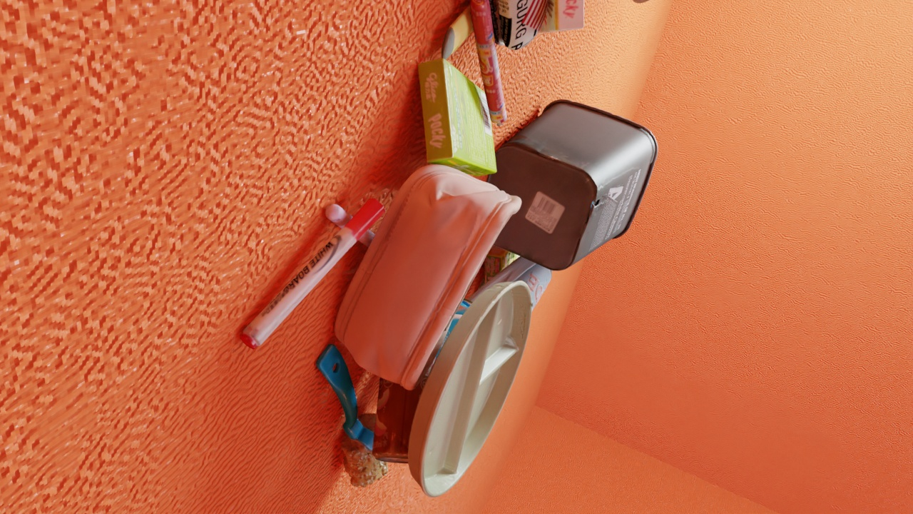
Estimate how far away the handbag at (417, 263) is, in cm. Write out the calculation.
Edges: (472, 176), (359, 366)
Actual span parallel to the image plane ~ 21.6 cm
Span in the image = sqrt((472 - 359)**2 + (366 - 176)**2) = 221 px
Focal length ~ 650 px
Distance = focal length * actual span / span in the image = 650 * 21.6 / 221 = 63.5 cm
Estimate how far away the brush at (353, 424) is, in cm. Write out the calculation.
Edges: (322, 351), (373, 483)
Actual span parallel to the image plane ~ 14.6 cm
Span in the image = sqrt((373 - 322)**2 + (483 - 351)**2) = 142 px
Distance = focal length * actual span / span in the image = 650 * 14.6 / 142 = 66.8 cm
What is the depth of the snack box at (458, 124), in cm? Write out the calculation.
Edges: (448, 61), (459, 170)
Actual span parallel to the image plane ~ 10.3 cm
Span in the image = sqrt((459 - 448)**2 + (170 - 61)**2) = 110 px
Distance = focal length * actual span / span in the image = 650 * 10.3 / 110 = 60.9 cm
